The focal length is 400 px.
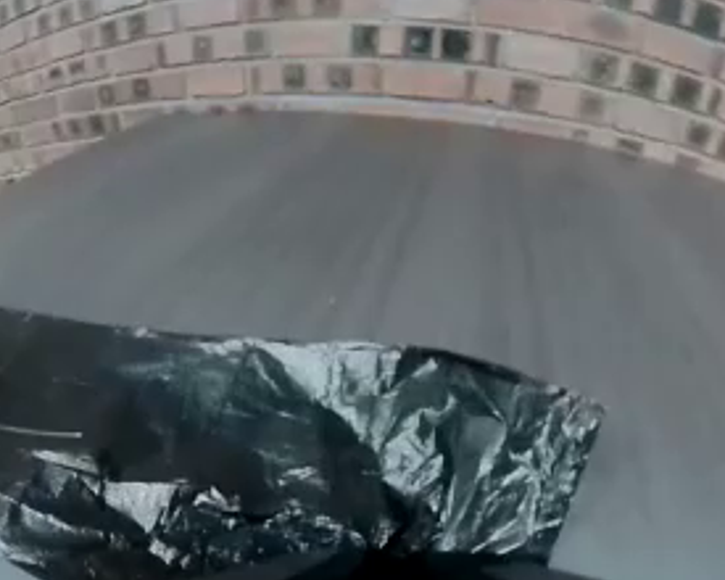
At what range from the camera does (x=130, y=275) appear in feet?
0.766

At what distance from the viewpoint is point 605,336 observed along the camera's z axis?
0.186 m

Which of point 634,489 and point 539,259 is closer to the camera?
point 634,489

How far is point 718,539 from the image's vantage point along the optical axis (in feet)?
0.305

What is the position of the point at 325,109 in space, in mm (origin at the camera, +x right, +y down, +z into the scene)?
(-63, -301, 650)

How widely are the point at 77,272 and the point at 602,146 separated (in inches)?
26.90

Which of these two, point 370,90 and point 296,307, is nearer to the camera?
point 296,307

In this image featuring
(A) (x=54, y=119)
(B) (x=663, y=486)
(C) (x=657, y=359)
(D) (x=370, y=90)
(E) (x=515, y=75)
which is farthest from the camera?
(A) (x=54, y=119)

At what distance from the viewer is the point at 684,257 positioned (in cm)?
26.7

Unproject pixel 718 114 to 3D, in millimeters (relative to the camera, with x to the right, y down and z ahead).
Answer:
(537, -296, 471)

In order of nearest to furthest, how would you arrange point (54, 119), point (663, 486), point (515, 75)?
1. point (663, 486)
2. point (515, 75)
3. point (54, 119)

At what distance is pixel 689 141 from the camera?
0.508m

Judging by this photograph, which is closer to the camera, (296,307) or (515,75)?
(296,307)

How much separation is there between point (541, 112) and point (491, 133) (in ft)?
0.335

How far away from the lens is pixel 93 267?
0.245 meters

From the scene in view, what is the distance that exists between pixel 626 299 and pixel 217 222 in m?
0.282

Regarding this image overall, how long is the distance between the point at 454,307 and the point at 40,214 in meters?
0.392

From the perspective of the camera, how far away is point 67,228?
0.301 metres

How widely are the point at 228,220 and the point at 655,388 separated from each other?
0.956 ft

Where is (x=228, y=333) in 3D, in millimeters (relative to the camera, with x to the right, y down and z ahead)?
(-65, 20, 187)

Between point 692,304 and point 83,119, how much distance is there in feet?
3.485

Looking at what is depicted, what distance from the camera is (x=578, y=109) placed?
1.788ft

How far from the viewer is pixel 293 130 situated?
0.529 metres
